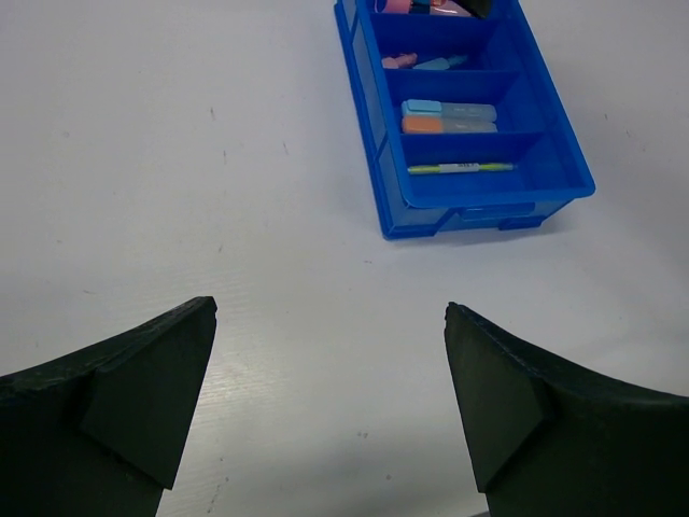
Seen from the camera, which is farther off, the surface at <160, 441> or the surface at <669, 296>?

I'd go with the surface at <669, 296>.

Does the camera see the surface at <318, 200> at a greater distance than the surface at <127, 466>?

Yes

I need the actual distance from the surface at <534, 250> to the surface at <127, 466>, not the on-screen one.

Approximately 45.1 cm.

